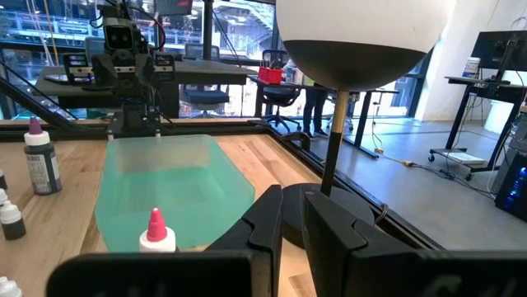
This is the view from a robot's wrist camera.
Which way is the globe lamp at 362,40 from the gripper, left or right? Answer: Right!
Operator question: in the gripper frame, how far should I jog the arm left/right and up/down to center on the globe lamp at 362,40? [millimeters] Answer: Move the gripper 81 mm right and 64 mm up.
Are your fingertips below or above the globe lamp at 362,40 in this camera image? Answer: In the camera image, the fingertips are below the globe lamp at 362,40.
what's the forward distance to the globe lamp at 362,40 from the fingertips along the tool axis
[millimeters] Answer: I'd say 184 mm.
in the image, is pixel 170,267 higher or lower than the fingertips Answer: Pixel 170,267 is lower in the image.
